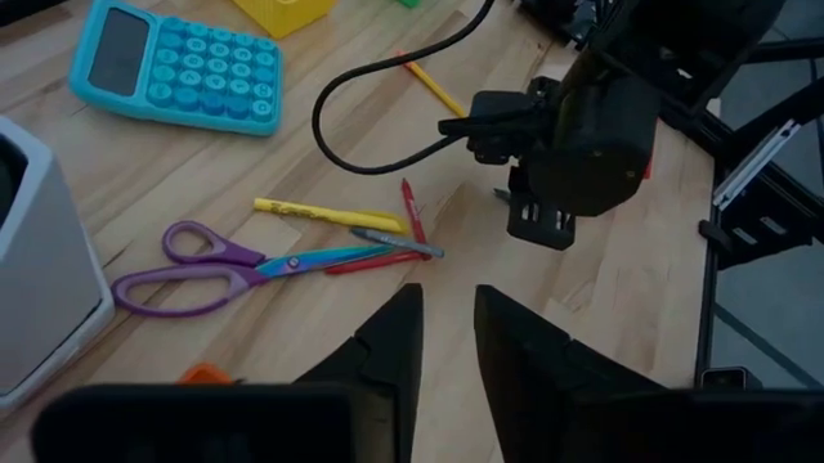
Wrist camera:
<question>how much to nudge the hand left or right for the scissors
Report lengths in mm. Answer in a sentence.</question>
<answer>The off-center distance of the scissors from the gripper centerline is 150 mm left.</answer>
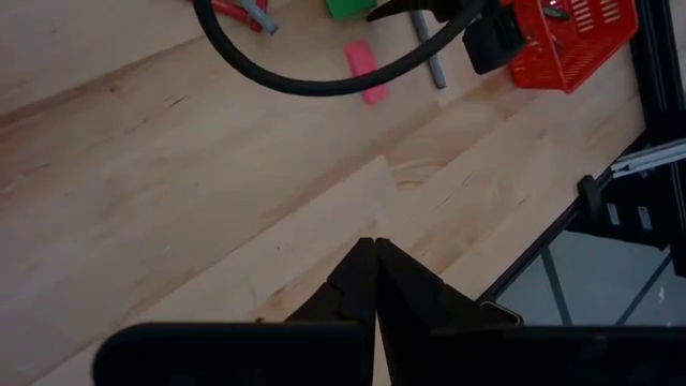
<question>how much to nudge the hand left or right for the orange bin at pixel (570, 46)
Report lengths in mm. Answer in a sentence.</question>
<answer>The off-center distance of the orange bin from the gripper centerline is 255 mm right.</answer>
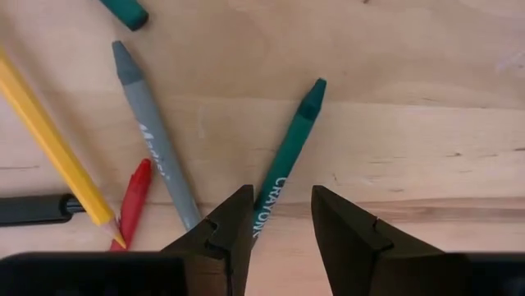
<question>how much to nudge the hand left or right for the red crayon at pixel (134, 201)
Report lengths in mm. Answer in a sentence.</question>
<answer>The off-center distance of the red crayon at pixel (134, 201) from the gripper centerline is 62 mm left.</answer>
